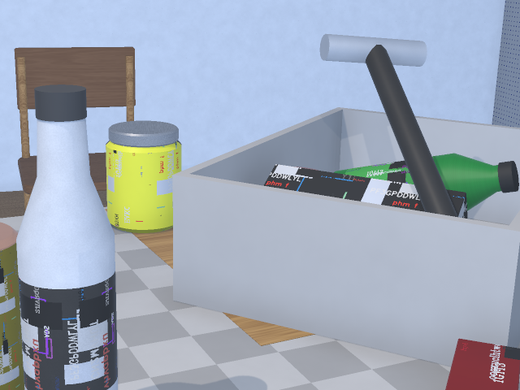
Give me the depth of the bottle @ [66, 257].
49.8 centimeters

Give me the depth of the hammer @ [396, 106].
80.7 centimeters

Give me the depth of the jar @ [141, 175].
92.9 centimeters

Give me the depth of the point at [23, 348].
53.0 centimeters

Give me the depth of the point at [277, 254].
71.3 centimeters

